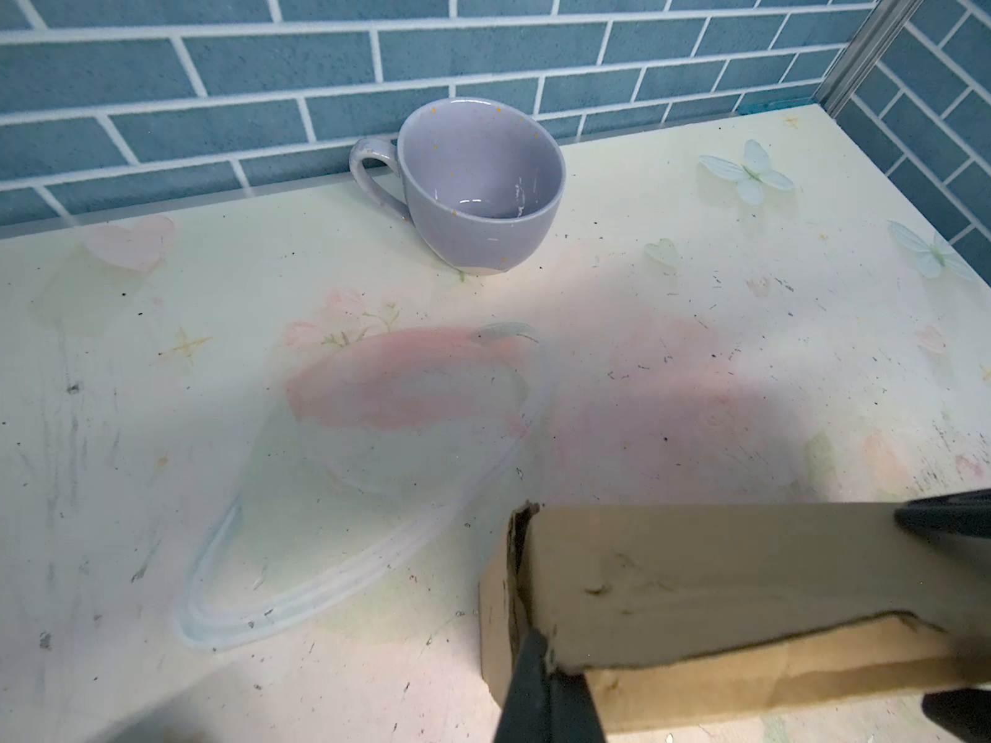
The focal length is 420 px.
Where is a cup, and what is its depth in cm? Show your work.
Position in the image: (475, 158)
Edges: (417, 229), (518, 111)
Size in the image = √((518 - 417)² + (229 - 111)²) = 155 px
True size ≈ 12.1 cm
Depth = focal length · true size / size in the image = 420 · 12.1 / 155 = 32.8 cm
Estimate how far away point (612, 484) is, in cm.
30.2
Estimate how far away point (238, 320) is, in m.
0.30
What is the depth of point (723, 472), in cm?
32.4
